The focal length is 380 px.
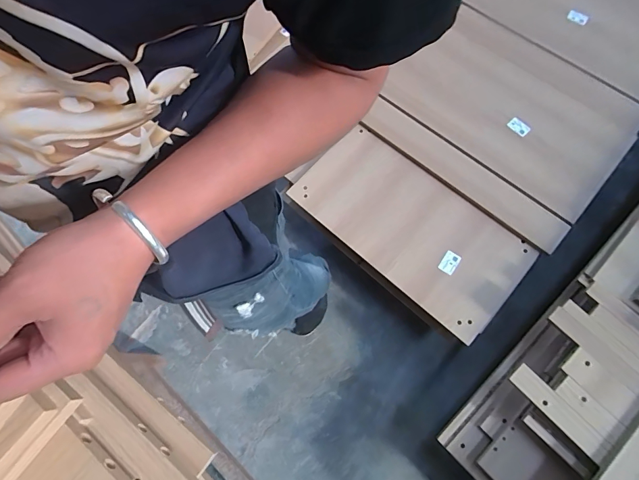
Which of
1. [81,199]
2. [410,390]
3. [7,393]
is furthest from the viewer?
[410,390]

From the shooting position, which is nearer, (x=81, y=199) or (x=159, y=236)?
(x=159, y=236)

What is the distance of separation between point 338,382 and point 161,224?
989 mm

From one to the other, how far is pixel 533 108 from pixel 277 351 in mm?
1056

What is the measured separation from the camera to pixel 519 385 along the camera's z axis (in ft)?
2.77

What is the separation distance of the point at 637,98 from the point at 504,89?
1.124 feet

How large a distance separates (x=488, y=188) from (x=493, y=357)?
0.47 meters

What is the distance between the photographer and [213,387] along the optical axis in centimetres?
112.5

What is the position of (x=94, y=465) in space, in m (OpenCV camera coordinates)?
(-0.189, 0.189, 0.319)

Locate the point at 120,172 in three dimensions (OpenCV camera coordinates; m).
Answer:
(-0.158, -0.053, 0.301)

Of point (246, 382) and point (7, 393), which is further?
point (246, 382)

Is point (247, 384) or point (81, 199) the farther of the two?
point (247, 384)

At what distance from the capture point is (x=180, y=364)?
1147 mm

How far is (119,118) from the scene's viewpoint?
0.828 ft

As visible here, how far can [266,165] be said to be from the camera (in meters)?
0.29

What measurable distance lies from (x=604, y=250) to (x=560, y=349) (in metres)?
0.33

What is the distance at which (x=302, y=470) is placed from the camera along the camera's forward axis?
3.455ft

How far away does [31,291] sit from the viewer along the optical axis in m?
0.20

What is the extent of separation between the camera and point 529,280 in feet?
3.68

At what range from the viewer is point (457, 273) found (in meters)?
1.02

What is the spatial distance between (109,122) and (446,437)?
0.98 meters

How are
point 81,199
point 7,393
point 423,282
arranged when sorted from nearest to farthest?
point 7,393 → point 81,199 → point 423,282

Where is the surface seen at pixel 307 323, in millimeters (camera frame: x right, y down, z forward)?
(-38, 253, 1151)
